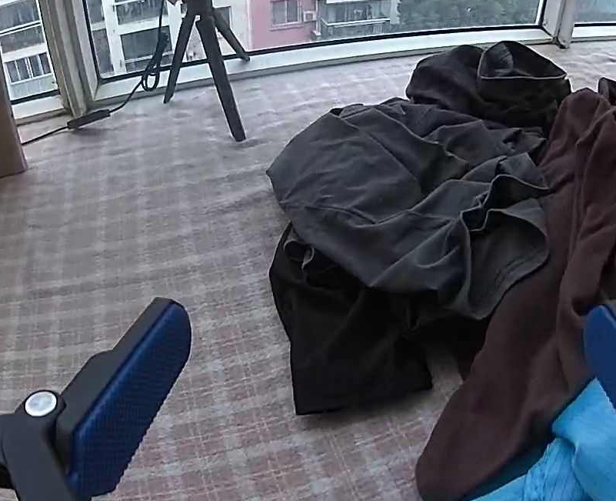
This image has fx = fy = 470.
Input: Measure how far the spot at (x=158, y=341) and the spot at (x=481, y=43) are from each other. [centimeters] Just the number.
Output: 86.4
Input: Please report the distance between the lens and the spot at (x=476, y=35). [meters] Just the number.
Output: 0.789
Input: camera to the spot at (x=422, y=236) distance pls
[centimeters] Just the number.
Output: 36.9
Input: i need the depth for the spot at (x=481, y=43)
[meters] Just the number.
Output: 0.778
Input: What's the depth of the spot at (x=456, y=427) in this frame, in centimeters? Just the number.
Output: 28.9
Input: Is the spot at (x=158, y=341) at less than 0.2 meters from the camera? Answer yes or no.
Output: yes
